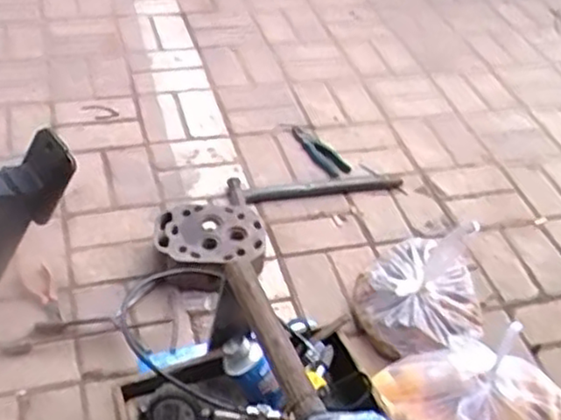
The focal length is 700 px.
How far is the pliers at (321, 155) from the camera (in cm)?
162.5
